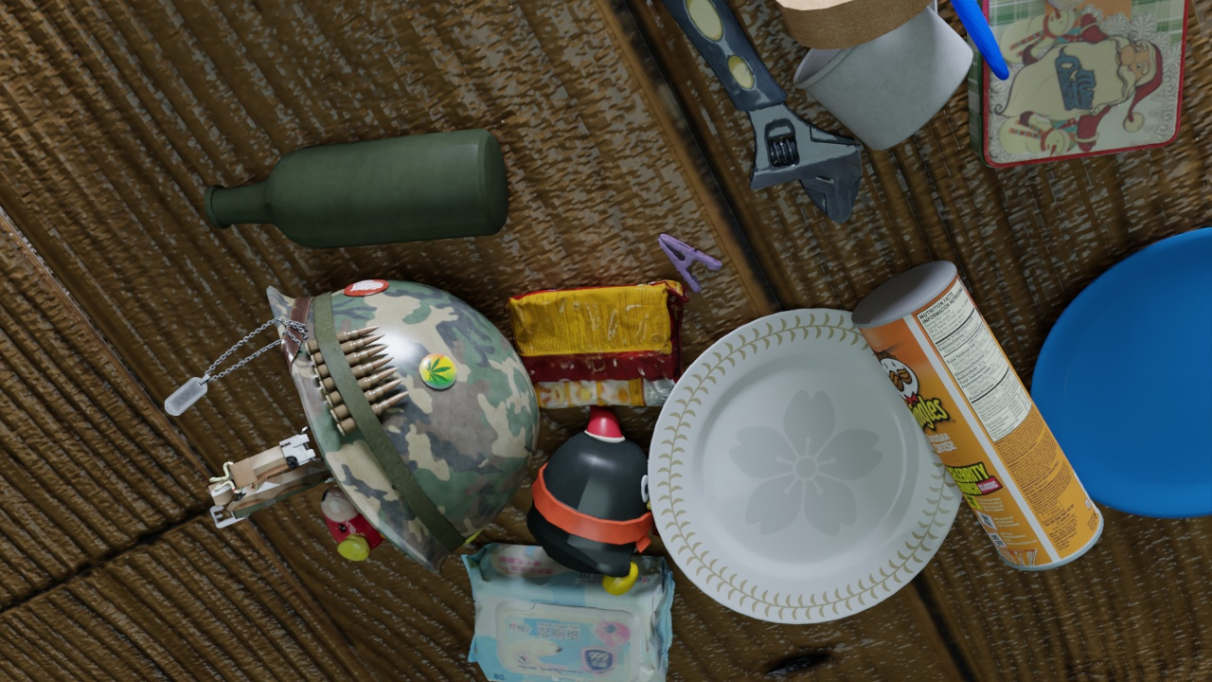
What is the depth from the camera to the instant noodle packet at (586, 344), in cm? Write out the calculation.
Opposite edges: (514, 344), (680, 344)
True span parallel to the image plane ~ 12.3 cm
Span in the image = 680 - 514 = 166 px
Focal length ~ 870 px
Depth = focal length * true span / span in the image = 870 * 12.3 / 166 = 64.5 cm
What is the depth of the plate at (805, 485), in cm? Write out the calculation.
Opposite edges: (708, 347), (869, 608)
True span parallel to the image plane ~ 23.1 cm
Span in the image = sqrt((869 - 708)**2 + (608 - 347)**2) = 307 px
Depth = focal length * true span / span in the image = 870 * 23.1 / 307 = 65.5 cm
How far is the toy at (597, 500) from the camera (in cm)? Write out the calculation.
Opposite edges: (608, 408), (609, 593)
True span parallel to the image plane ~ 14.2 cm
Span in the image = sqrt((609 - 608)**2 + (593 - 408)**2) = 185 px
Depth = focal length * true span / span in the image = 870 * 14.2 / 185 = 66.8 cm
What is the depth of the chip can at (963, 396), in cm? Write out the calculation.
Opposite edges: (894, 277), (1066, 563)
True span parallel to the image plane ~ 23.3 cm
Span in the image = sqrt((1066 - 894)**2 + (563 - 277)**2) = 334 px
Depth = focal length * true span / span in the image = 870 * 23.3 / 334 = 60.7 cm
